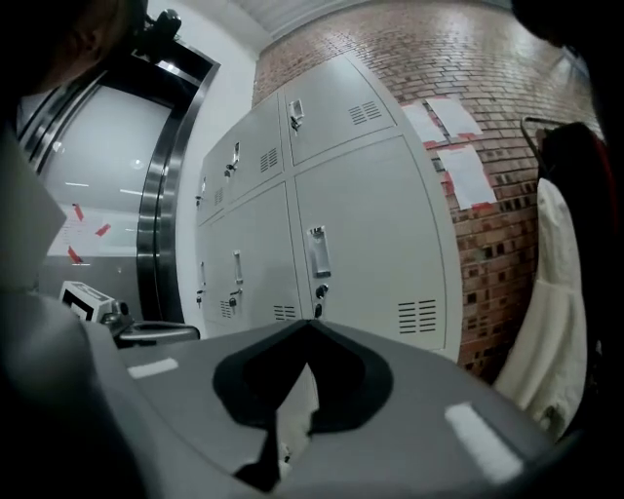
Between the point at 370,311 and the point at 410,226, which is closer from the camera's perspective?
the point at 410,226

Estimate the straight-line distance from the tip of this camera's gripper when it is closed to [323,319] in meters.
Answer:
0.220

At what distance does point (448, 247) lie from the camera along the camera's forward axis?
0.194 m

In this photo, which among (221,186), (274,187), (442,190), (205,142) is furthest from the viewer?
(205,142)

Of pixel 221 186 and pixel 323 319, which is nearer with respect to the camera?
pixel 323 319

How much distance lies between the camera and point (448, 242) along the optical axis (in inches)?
7.69

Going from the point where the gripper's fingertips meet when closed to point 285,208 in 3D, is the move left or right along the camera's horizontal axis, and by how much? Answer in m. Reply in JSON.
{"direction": "left", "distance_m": 0.061}

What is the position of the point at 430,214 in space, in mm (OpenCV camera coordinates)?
(203, -57, 210)

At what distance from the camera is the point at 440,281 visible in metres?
0.200

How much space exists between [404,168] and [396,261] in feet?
0.577

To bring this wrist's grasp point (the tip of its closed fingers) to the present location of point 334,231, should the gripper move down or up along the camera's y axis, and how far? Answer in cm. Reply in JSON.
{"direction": "up", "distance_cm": 8.7}

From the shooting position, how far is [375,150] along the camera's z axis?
10.01 inches

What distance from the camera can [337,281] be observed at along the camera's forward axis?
288 millimetres

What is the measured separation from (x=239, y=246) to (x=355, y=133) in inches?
17.50

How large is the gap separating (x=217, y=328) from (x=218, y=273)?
0.251m

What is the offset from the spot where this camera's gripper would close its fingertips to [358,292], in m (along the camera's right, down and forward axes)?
(0.095, 0.032, 0.161)

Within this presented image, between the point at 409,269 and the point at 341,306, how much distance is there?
0.145 m

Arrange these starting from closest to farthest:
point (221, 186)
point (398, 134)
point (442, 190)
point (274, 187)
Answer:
point (442, 190), point (398, 134), point (274, 187), point (221, 186)

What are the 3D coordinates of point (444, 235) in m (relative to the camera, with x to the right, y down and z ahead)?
(0.221, -0.022, 0.199)

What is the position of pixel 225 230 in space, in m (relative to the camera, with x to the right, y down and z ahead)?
(-0.310, -0.064, 0.481)

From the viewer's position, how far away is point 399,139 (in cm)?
23.0

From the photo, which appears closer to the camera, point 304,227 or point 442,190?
point 442,190

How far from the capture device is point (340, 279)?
286 millimetres

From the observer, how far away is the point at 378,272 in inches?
9.90

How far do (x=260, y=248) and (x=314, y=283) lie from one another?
0.182 metres

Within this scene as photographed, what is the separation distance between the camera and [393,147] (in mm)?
237

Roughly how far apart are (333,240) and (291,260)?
115 millimetres
